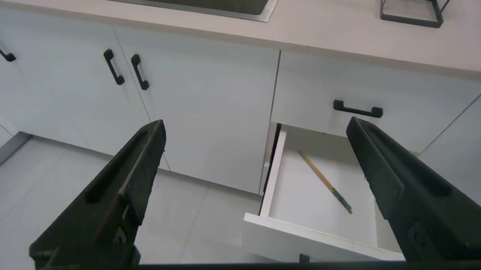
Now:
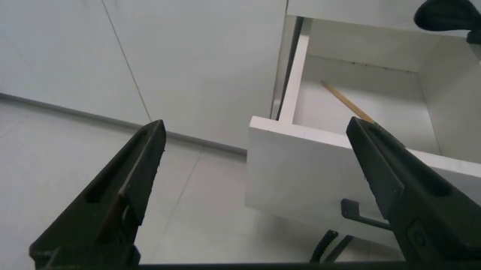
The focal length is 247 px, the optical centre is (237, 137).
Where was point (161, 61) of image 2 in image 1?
[182, 135]
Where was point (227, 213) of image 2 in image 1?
[229, 239]
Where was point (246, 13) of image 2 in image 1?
[244, 118]
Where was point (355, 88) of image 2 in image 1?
[323, 156]
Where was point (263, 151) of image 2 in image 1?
[253, 229]
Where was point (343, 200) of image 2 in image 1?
[300, 254]
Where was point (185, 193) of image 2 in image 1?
[196, 223]
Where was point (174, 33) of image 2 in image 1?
[193, 122]
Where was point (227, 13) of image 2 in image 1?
[231, 116]
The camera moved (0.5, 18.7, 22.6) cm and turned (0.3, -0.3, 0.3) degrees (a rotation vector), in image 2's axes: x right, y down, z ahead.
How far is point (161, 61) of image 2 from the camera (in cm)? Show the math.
Match in image 1: (182, 135)
Lens distortion: small
Without the rotation = (182, 135) rotated by (-0.3, 0.3, -0.3) degrees = (183, 137)
Disparity in y = 137 − 61 = 76 px
Pixels from centre = 137 − 137 = 0 px
Depth = (focal length × move down − pixels from centre × move ahead) / disparity = (247 × 18.7 − 0 × 22.6) / 76 = (4618.9 − 0) / 76 = 4618.9 / 76 = 60.8 cm
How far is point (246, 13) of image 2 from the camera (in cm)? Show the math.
Match in image 1: (244, 118)
Lens distortion: small
Without the rotation = (244, 118) rotated by (-0.3, 0.3, -0.3) degrees = (245, 119)
Disparity in y = 119 − 13 = 106 px
Pixels from centre = 119 − 137 = -18 px
Depth = (focal length × move down − pixels from centre × move ahead) / disparity = (247 × 18.7 − (-18) × 22.6) / 106 = (4618.9 − (-406.8)) / 106 = 5025.7 / 106 = 47.4 cm
